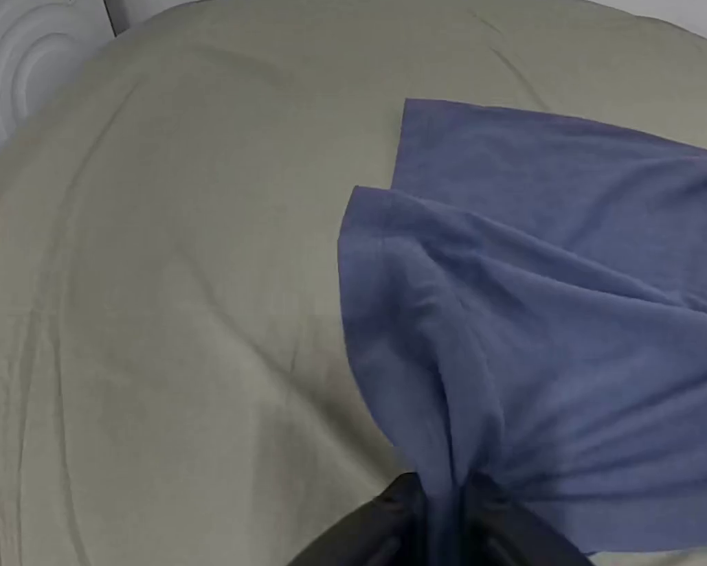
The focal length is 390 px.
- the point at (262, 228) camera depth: 231 millimetres
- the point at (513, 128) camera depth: 250 millimetres
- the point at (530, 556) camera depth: 58 millimetres
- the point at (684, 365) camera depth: 136 millimetres
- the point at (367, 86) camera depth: 327 millimetres
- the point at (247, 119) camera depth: 317 millimetres
